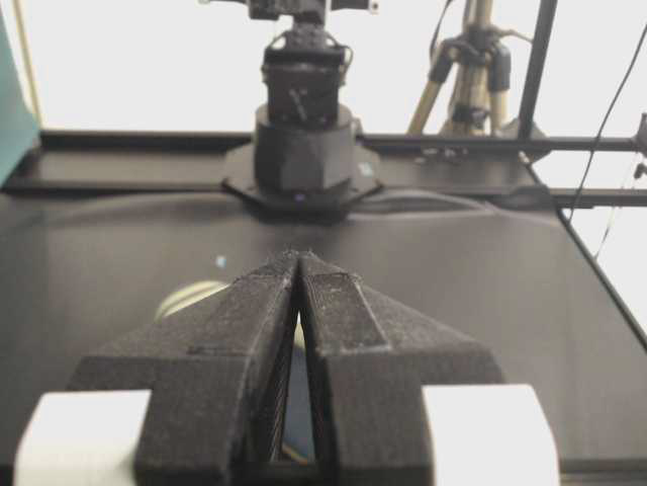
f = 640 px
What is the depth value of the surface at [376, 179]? It's 86.0 centimeters away.
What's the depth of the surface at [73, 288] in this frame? About 65.3 centimeters.
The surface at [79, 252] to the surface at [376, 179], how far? It comes to 38.6 centimeters.
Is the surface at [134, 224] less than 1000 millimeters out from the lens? yes
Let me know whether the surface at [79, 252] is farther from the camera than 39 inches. no
